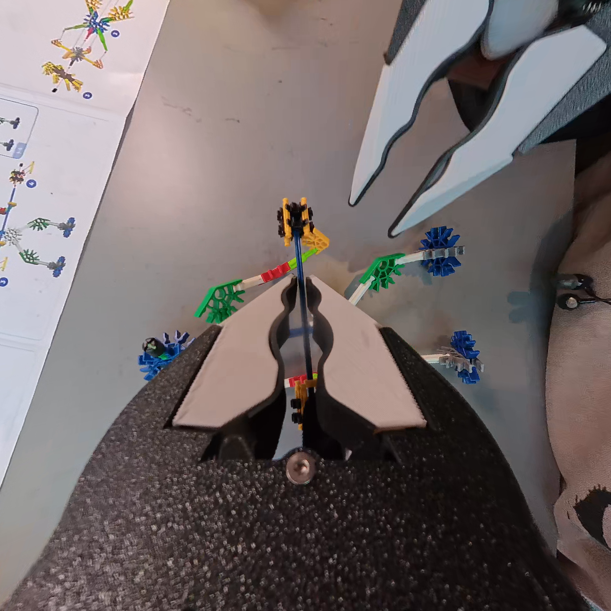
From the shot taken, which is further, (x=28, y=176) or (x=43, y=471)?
(x=28, y=176)

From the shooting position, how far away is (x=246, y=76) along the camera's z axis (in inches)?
8.83

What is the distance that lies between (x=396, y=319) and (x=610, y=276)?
147mm

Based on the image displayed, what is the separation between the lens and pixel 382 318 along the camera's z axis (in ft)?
0.687

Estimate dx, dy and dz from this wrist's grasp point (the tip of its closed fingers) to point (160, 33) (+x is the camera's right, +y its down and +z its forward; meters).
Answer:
(-0.125, -0.220, 0.069)

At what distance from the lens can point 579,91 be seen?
0.345 feet

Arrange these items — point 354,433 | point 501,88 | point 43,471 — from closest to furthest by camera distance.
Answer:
point 354,433 < point 501,88 < point 43,471

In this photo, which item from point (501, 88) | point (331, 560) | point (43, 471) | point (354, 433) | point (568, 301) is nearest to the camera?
point (331, 560)

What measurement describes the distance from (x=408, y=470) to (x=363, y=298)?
0.165 m

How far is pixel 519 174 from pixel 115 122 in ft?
1.161

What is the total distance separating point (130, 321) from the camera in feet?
0.630

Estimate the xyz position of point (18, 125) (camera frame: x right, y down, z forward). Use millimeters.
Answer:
(-225, -141, 201)

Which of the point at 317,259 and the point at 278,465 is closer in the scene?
the point at 278,465

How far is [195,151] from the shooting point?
21.2 cm

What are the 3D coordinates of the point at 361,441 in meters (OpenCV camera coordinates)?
(0.015, 0.035, 0.066)

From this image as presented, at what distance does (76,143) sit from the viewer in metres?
0.203

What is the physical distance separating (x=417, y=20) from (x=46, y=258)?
270mm

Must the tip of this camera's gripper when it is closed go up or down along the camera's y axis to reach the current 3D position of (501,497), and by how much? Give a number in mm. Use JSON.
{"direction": "down", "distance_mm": 53}

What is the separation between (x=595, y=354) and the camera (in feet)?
0.606

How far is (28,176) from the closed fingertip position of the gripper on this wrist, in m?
0.234

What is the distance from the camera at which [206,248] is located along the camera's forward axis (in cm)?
20.4

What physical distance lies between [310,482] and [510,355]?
23.6cm

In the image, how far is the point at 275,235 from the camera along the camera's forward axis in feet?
0.690

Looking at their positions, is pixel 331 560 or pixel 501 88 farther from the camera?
pixel 501 88

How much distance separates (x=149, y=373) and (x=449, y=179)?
0.692 ft

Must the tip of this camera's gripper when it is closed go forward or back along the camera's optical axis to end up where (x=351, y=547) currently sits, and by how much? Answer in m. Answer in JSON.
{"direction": "back", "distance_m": 0.111}

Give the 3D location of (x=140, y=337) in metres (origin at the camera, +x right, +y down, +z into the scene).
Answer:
(-0.123, 0.024, 0.192)
